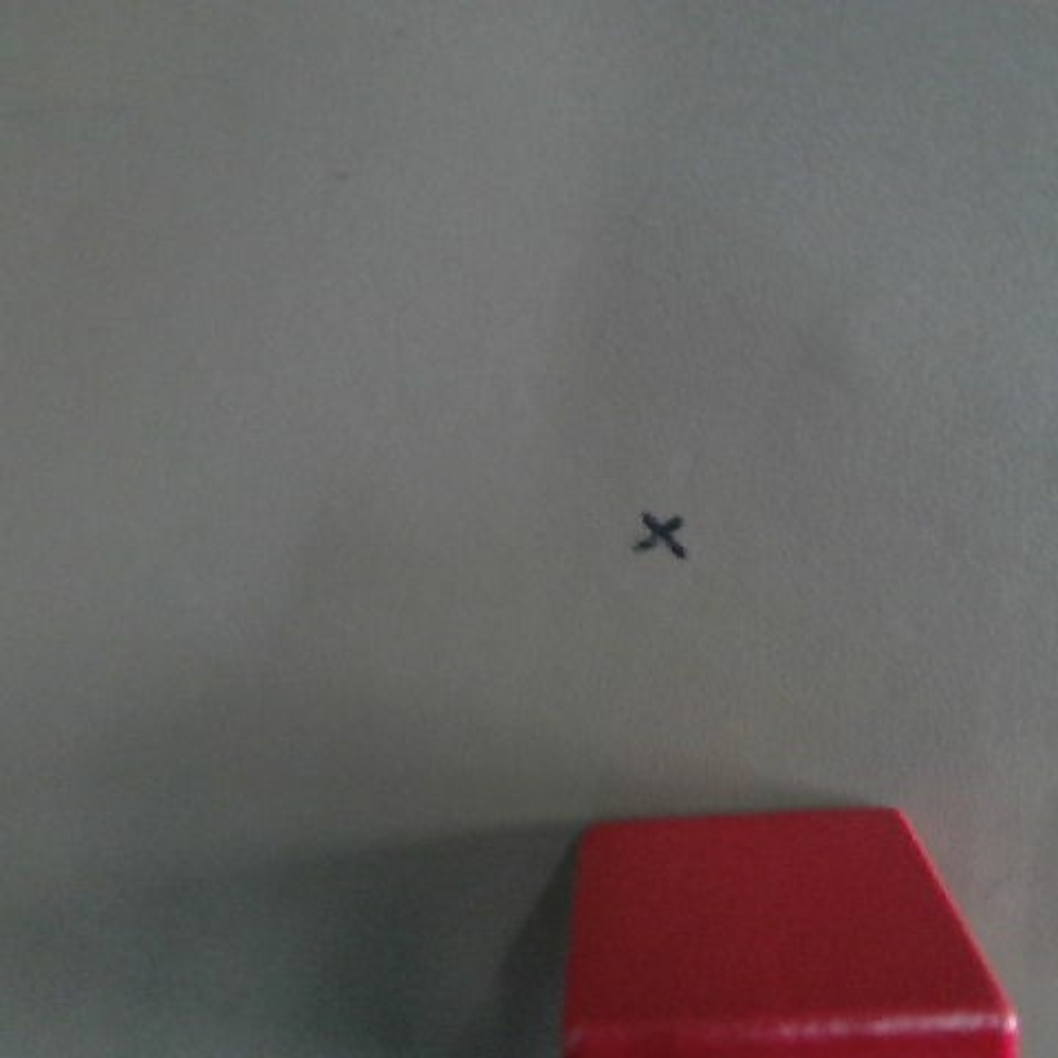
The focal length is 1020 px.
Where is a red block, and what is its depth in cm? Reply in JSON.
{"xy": [779, 935], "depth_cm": 12.5}
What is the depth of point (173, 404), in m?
0.148
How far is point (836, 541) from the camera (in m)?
0.152
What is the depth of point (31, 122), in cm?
14.0
